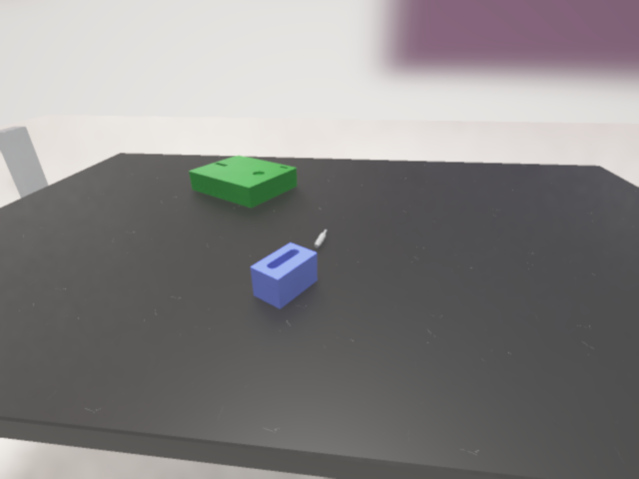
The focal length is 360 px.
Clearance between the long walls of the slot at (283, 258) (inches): 0.5
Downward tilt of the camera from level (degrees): 29
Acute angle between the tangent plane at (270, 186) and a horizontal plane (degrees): 89
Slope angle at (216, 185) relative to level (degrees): 90
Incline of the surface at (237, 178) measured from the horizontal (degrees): 1
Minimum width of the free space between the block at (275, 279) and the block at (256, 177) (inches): 8.7
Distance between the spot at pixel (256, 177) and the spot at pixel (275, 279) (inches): 13.6
